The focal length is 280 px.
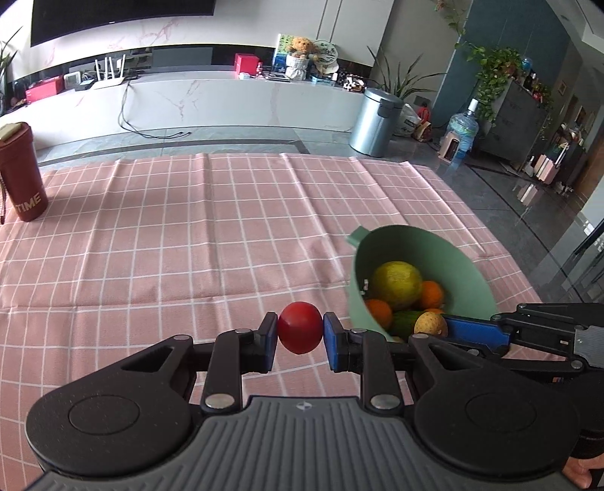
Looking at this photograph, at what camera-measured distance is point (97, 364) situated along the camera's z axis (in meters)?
0.214

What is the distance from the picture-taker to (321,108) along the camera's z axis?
1.661 meters

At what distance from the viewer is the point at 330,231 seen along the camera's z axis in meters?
0.430

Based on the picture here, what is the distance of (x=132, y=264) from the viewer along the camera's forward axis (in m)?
0.310

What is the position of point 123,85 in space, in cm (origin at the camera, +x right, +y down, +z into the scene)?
(-98.1, -90.6, 110.1)

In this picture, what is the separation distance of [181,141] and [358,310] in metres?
1.437

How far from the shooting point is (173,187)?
428mm

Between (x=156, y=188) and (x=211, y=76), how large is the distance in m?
1.331

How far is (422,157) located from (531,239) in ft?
3.409

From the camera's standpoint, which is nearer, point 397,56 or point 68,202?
point 68,202

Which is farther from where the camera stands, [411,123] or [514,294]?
[411,123]

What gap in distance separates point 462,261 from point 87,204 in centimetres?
57.7

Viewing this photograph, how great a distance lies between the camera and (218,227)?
15.17 inches

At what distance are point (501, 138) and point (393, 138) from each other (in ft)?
4.647

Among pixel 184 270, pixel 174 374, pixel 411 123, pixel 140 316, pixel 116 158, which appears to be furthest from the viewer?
pixel 411 123

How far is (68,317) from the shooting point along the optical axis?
0.235 metres

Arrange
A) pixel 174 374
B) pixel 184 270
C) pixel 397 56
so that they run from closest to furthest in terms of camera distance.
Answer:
pixel 174 374 < pixel 184 270 < pixel 397 56

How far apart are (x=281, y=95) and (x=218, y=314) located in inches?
62.25

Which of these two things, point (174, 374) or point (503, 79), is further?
point (503, 79)

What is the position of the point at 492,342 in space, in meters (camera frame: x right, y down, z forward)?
(0.116, 0.055, 0.139)

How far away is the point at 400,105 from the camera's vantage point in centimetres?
142.1

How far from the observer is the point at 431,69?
1834mm

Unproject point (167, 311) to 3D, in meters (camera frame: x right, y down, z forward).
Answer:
(-0.150, 0.065, 0.280)
